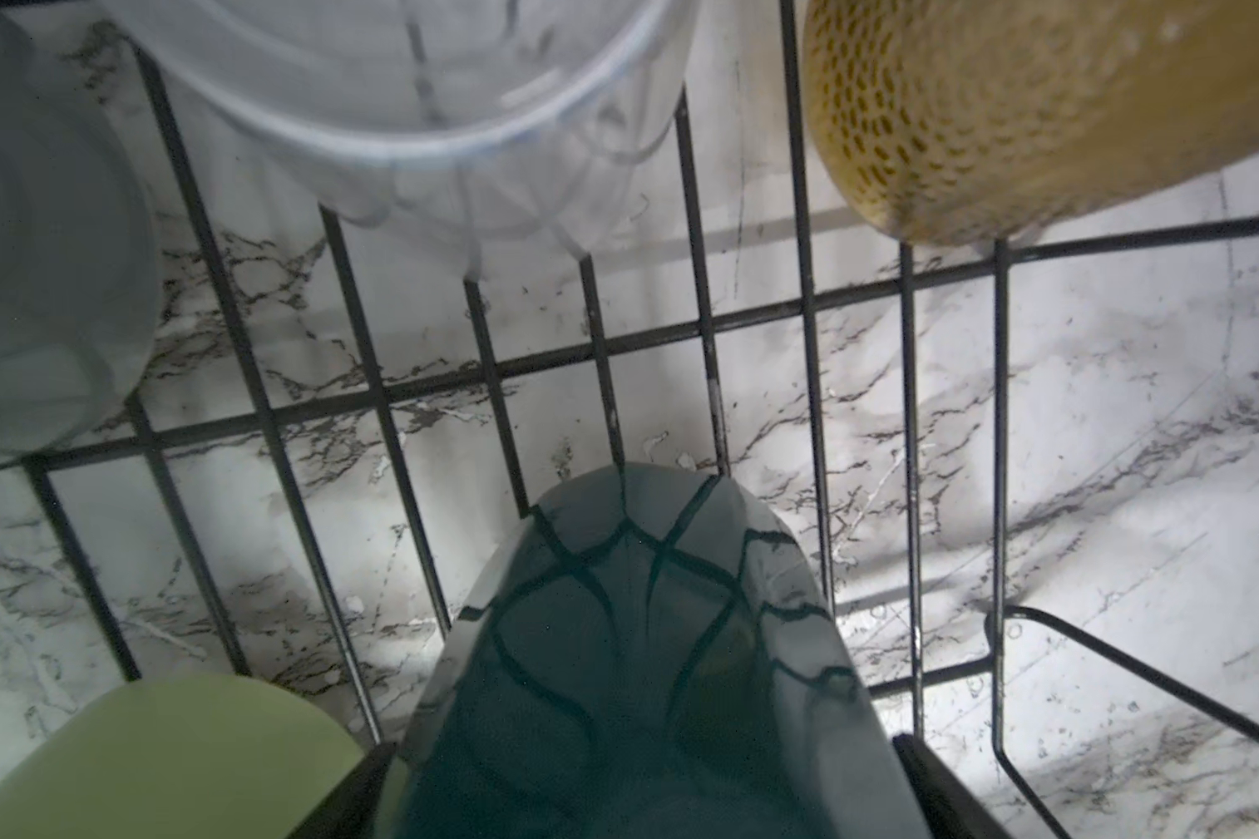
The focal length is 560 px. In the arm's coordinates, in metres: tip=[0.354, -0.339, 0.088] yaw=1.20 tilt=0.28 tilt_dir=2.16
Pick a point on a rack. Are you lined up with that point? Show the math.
Rack: pixel (383, 392)
Spot straight below the gripper: (586, 572)
Error right in the image ≈ -0.050 m
Error up in the image ≈ 0.052 m
Image right, in the arm's axes = (cos(yaw), sin(yaw)) = (cos(1.20), sin(1.20)) = (0.362, 0.932)
Image up, in the arm's axes = (-sin(yaw), cos(yaw)) = (-0.932, 0.362)
Move = error right × image right + error up × image up = -0.050 × (0.362, 0.932) + 0.052 × (-0.932, 0.362) = (-0.067, -0.028) m
Goal = tip + move = (0.354, -0.339) + (-0.067, -0.028) = (0.287, -0.367) m
Length of the move = √((-0.067)² + (-0.028)²) = 0.073 m
Lined up (within 0.02 m)? 0.073 ≥ 0.02, so no
